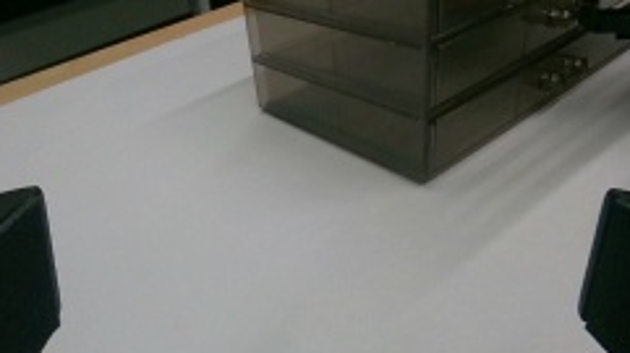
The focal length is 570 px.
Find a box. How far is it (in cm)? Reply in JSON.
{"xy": [419, 40], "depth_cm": 24.3}
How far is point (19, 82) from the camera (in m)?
0.474
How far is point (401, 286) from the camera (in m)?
0.232
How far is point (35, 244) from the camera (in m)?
0.090
